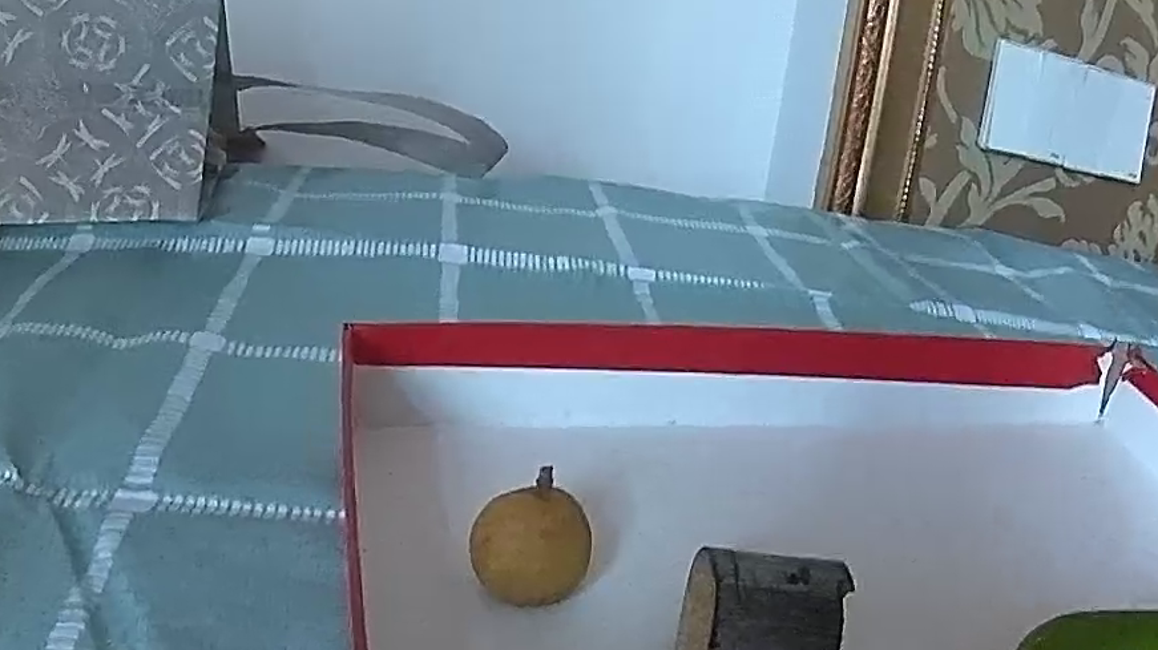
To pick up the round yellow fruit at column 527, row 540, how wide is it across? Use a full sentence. The true width of the round yellow fruit at column 527, row 540 is 0.030 m.
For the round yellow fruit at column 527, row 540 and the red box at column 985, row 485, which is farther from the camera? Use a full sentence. Comparing how far the round yellow fruit at column 527, row 540 and the red box at column 985, row 485 are from the camera, the farther is the red box.
